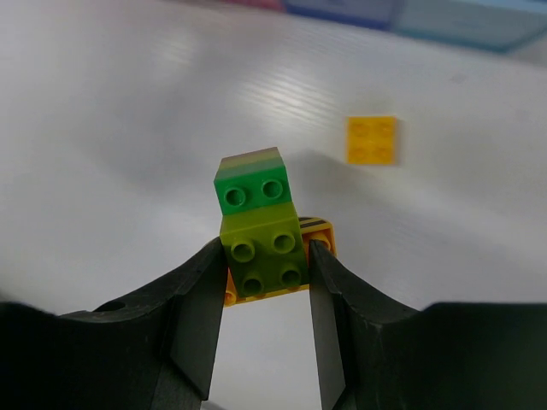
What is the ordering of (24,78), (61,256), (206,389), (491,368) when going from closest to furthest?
(491,368), (206,389), (24,78), (61,256)

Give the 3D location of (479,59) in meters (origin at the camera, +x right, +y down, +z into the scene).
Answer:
(0.128, -0.093, 0.214)

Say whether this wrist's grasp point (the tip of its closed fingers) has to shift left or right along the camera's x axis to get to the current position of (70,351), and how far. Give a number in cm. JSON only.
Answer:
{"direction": "left", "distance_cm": 2.1}

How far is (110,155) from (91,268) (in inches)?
4.47

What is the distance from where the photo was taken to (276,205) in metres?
0.14

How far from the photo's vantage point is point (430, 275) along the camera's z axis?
25.1 centimetres

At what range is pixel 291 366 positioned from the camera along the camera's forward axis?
0.966 feet

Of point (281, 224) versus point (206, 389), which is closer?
point (206, 389)

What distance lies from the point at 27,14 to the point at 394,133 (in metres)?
0.31

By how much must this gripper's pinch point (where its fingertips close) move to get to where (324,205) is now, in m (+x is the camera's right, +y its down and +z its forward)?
(0.039, -0.017, 0.108)

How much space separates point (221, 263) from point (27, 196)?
0.955 feet

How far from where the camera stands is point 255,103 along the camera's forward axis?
251 millimetres

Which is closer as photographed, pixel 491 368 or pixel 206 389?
pixel 491 368

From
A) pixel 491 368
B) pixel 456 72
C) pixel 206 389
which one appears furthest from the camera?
pixel 456 72

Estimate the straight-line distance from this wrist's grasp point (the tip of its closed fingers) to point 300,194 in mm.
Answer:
115

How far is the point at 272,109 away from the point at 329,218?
3.64 inches

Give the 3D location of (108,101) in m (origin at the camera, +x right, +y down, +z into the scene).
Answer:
(-0.144, -0.084, 0.277)

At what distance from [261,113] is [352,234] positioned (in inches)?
4.52

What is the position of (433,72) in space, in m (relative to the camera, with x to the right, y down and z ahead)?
(0.102, -0.087, 0.221)

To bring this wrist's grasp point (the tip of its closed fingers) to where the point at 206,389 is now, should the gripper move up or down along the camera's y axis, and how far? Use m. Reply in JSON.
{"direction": "down", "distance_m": 0.039}

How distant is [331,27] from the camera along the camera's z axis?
0.23m

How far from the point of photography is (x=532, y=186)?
0.22 metres

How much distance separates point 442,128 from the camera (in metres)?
0.23

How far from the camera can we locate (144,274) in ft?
1.00

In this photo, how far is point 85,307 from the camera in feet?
1.08

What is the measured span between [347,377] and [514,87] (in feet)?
0.76

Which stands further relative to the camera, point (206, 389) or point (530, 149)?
point (530, 149)
